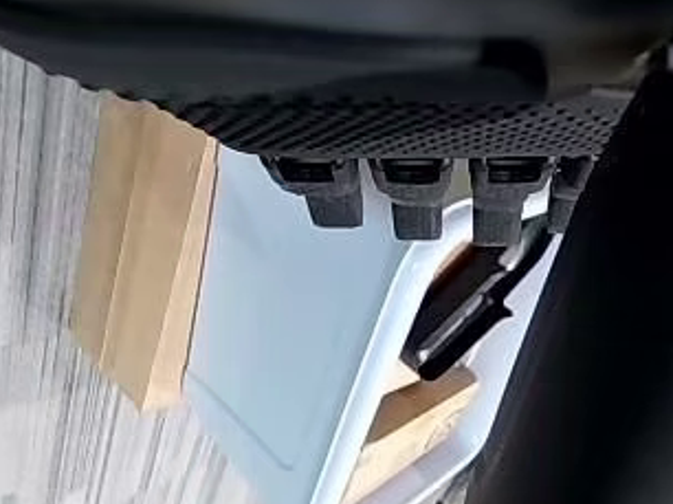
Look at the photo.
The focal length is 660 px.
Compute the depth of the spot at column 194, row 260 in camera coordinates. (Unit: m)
0.77m
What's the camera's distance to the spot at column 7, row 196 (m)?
0.82m
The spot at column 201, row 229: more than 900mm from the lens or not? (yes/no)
no
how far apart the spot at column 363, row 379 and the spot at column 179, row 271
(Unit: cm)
28cm
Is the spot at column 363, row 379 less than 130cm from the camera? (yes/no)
yes
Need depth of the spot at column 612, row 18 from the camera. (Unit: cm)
5cm
